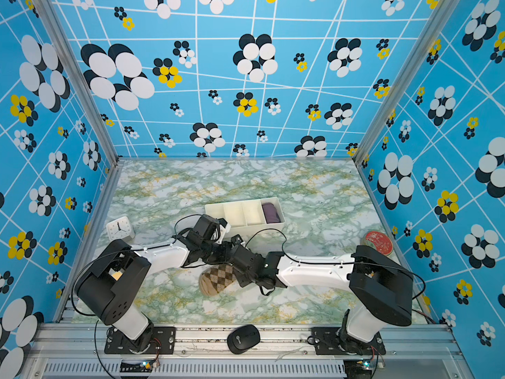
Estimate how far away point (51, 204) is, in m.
0.824
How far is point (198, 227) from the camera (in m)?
0.731
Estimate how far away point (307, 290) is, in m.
0.843
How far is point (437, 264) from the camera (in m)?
0.813
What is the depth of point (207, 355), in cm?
73.2
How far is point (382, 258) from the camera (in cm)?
47.9
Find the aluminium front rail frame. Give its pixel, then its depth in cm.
(77, 351), 74.2 cm
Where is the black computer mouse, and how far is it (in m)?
(240, 340), 0.727 m
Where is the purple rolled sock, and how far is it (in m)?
(270, 213), 0.970 m
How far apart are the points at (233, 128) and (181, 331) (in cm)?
81.0
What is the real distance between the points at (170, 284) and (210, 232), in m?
0.269
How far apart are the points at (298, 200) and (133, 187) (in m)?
0.721
